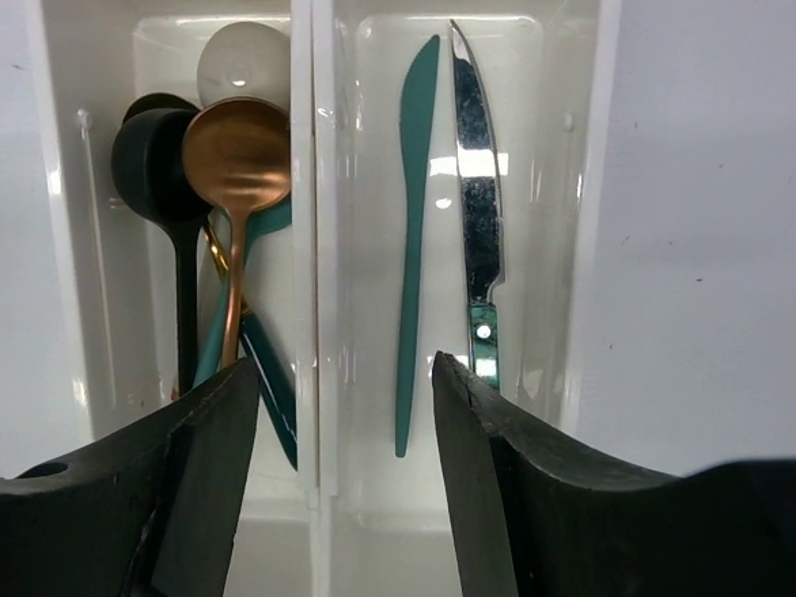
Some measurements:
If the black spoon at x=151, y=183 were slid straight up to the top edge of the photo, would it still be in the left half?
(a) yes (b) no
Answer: (a)
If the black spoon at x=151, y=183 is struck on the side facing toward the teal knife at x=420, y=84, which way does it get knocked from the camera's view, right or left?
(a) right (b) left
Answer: (b)
